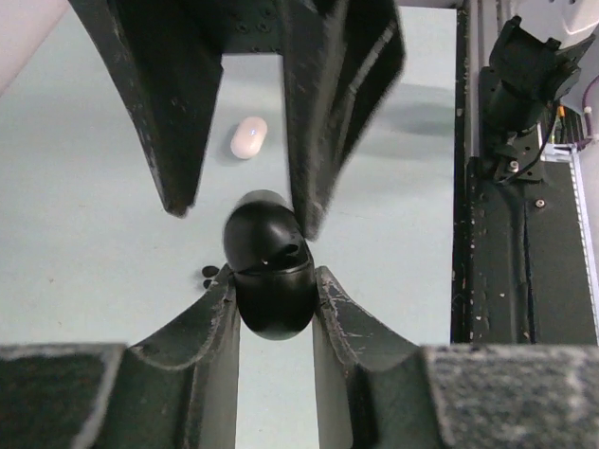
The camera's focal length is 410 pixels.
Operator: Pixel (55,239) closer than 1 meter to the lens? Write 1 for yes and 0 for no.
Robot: 1
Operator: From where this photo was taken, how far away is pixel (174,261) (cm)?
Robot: Depth: 47.7 centimeters.
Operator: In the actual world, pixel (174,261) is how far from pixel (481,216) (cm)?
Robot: About 36.4 centimeters, straight-line.
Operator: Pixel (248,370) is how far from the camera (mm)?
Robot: 412 millimeters from the camera.
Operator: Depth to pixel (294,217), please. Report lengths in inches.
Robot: It's 5.3 inches away.
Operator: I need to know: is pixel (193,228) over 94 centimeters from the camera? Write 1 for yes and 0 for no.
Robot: 0
